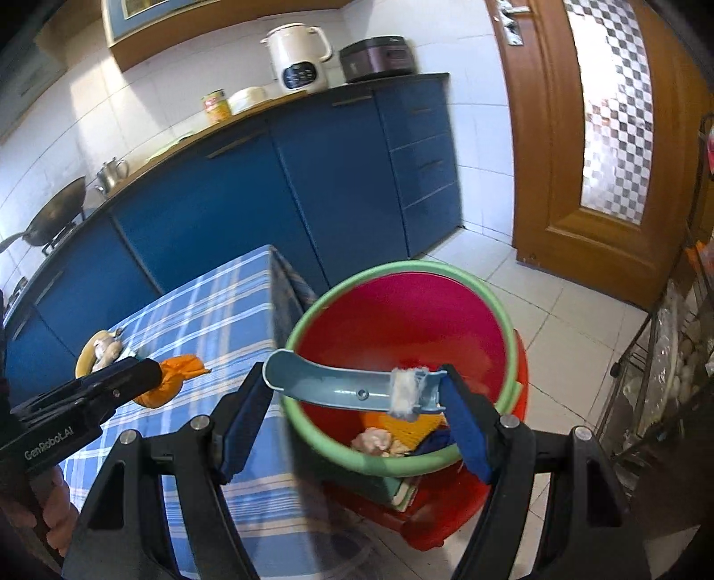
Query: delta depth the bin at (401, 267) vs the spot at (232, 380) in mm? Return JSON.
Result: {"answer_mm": 85}
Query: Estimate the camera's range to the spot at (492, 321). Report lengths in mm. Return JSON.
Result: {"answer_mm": 277}
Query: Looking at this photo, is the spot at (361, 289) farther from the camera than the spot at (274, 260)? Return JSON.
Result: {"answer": false}
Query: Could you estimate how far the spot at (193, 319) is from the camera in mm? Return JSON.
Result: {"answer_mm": 363}
